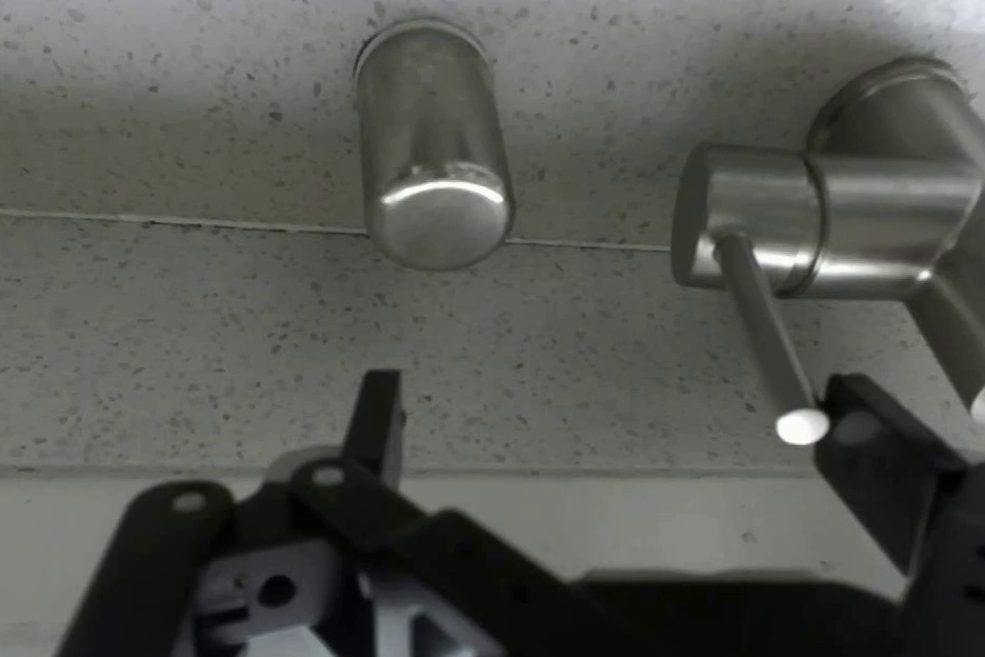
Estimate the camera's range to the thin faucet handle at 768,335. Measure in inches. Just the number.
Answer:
7.4
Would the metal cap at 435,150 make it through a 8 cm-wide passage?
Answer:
yes
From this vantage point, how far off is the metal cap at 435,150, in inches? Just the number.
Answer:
8.2
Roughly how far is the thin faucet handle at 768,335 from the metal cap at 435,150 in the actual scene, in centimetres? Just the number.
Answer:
9.7
